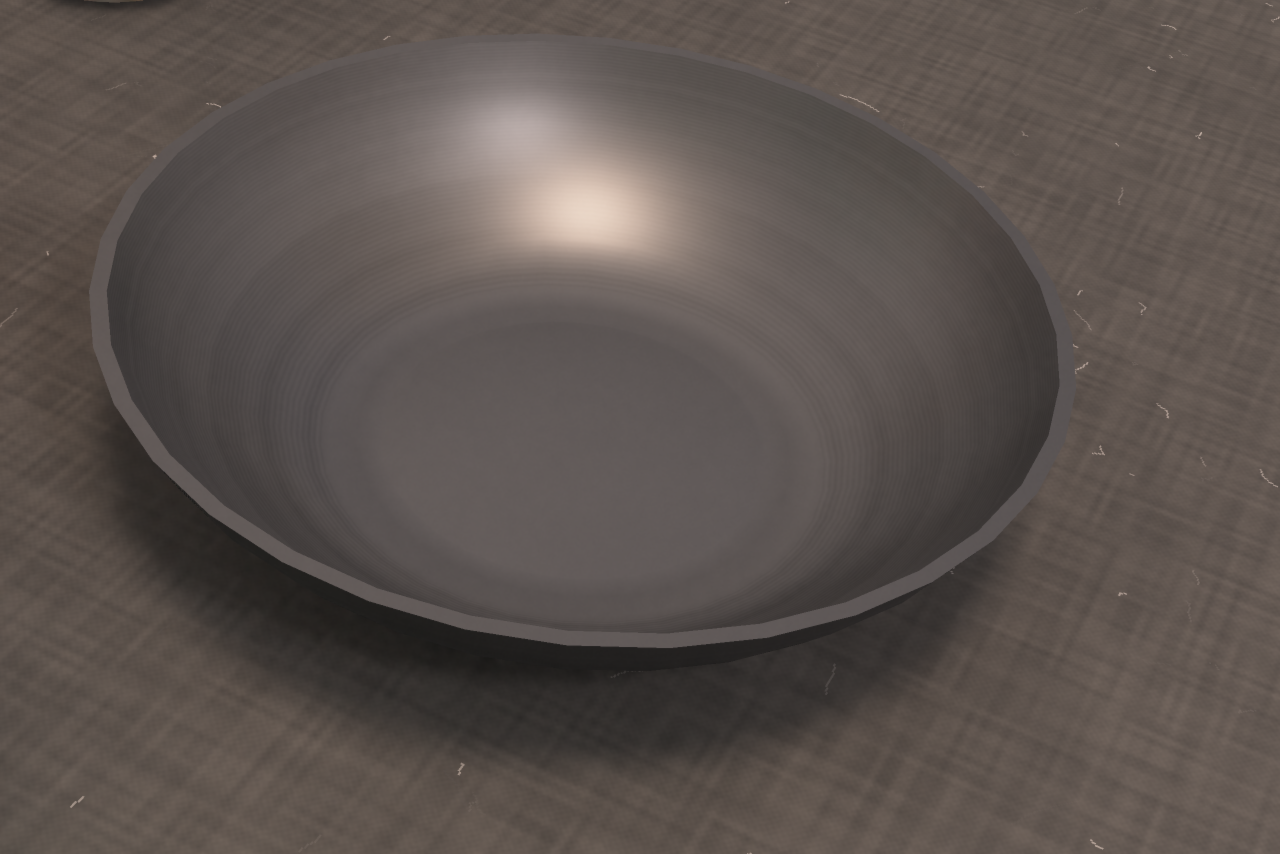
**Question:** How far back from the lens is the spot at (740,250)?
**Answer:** 44.0 cm

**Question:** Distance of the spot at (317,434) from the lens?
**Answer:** 39.5 cm

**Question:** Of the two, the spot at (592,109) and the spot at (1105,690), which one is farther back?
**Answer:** the spot at (592,109)

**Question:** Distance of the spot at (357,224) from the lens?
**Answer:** 42.8 cm

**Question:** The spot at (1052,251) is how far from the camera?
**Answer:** 47.7 cm

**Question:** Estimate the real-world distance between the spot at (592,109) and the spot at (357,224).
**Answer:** 5.8 cm

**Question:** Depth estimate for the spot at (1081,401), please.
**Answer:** 43.6 cm

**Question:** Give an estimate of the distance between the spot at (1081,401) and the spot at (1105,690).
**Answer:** 8.2 cm

